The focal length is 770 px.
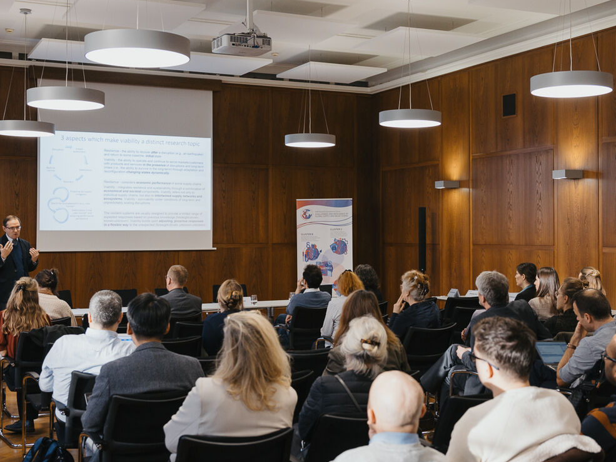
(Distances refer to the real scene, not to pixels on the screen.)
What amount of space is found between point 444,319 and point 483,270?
11.8 ft

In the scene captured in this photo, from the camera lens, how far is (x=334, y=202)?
42.3 ft

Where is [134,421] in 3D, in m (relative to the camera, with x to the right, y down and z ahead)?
(-0.79, 0.86, 3.60)

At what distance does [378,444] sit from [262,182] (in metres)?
10.8

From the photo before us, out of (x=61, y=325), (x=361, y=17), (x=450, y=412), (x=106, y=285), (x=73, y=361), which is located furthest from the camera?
(x=106, y=285)

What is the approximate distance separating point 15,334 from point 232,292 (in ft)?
5.36

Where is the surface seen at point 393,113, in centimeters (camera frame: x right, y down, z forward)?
(106, -146, 949)

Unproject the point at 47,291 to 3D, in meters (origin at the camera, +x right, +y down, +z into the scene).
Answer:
(-2.37, 0.55, 7.23)

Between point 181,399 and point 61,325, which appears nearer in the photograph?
point 181,399

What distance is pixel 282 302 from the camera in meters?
8.97

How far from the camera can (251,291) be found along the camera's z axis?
12736mm

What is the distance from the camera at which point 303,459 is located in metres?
3.62

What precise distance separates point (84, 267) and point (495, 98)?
645cm

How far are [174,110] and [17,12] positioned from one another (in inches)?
121

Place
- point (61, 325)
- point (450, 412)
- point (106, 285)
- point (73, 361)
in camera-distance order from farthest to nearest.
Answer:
point (106, 285) → point (61, 325) → point (73, 361) → point (450, 412)

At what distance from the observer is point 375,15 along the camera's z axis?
964 centimetres

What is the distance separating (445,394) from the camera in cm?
482

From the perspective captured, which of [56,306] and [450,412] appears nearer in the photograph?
[450,412]

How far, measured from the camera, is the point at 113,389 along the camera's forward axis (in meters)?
3.60

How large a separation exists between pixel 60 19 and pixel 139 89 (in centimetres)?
214

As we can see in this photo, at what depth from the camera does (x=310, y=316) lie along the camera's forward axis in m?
7.14

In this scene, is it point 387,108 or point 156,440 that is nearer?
point 156,440

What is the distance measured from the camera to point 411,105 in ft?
41.0
